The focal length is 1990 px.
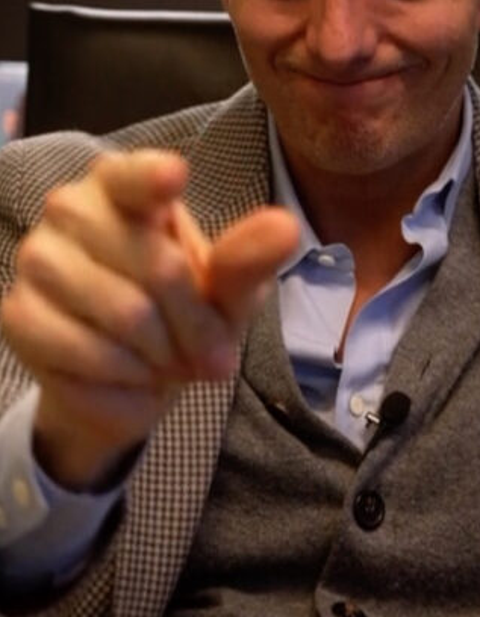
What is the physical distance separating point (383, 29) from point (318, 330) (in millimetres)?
245

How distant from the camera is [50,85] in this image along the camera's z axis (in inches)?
77.9

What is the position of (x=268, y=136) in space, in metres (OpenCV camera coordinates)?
(0.02, -0.14, 1.67)

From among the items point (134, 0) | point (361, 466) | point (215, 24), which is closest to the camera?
point (361, 466)

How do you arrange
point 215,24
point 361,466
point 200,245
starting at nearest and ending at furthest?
point 200,245 < point 361,466 < point 215,24

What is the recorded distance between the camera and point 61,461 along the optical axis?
1068 millimetres

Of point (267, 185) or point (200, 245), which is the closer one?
point (200, 245)

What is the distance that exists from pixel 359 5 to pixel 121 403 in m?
0.62

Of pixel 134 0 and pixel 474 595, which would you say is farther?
pixel 134 0

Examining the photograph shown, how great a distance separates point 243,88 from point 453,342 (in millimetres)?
387

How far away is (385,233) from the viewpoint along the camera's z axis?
1636mm

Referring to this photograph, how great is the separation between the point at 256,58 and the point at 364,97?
3.9 inches

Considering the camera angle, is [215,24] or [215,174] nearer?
[215,174]

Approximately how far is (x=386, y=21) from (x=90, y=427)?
0.60m

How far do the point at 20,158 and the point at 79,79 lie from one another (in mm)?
388

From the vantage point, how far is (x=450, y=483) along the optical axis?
4.97ft

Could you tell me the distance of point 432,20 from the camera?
1.53 metres

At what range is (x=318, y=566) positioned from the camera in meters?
1.50

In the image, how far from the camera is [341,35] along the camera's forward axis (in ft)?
4.81

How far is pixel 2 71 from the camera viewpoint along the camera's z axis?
2.89 meters

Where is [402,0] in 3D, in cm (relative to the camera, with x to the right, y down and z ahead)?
(12, -24, 153)

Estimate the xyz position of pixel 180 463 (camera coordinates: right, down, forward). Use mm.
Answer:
(-43, 114, 1468)

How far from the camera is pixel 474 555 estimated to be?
1.51 m
